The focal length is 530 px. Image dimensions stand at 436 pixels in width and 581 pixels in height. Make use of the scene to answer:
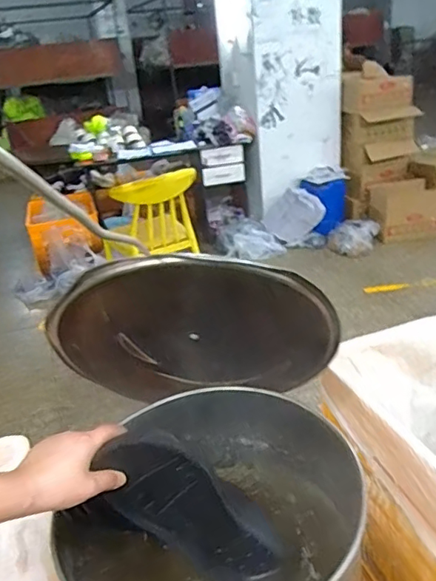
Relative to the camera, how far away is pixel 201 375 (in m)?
0.802

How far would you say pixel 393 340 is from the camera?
1117mm

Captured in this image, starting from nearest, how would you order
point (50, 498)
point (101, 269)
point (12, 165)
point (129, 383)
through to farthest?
1. point (12, 165)
2. point (50, 498)
3. point (101, 269)
4. point (129, 383)

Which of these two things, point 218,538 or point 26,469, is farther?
point 218,538

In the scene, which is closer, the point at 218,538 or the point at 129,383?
the point at 218,538

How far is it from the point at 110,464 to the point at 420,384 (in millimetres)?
832

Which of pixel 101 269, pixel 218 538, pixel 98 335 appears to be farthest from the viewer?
pixel 98 335

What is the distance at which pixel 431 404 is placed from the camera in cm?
119.0

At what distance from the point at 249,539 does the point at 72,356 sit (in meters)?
0.339

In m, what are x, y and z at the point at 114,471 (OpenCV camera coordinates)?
(-0.109, 0.190, 0.551)

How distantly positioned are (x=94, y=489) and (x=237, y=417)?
0.382 metres

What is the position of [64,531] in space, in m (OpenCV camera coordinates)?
(-0.205, 0.323, 0.701)

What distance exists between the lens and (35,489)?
0.472 meters

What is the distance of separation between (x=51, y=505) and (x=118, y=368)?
0.313 m

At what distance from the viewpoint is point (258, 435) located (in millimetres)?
846

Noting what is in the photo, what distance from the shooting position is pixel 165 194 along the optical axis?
2.843 meters

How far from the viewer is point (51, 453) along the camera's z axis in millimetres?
510

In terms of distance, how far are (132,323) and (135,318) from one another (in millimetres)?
13

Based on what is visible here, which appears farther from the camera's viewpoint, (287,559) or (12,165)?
(287,559)

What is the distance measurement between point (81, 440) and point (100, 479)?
0.143 feet

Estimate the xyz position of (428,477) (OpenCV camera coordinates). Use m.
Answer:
(0.314, 0.280, 0.788)

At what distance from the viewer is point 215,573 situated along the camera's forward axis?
2.168ft

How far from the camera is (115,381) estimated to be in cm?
81.3
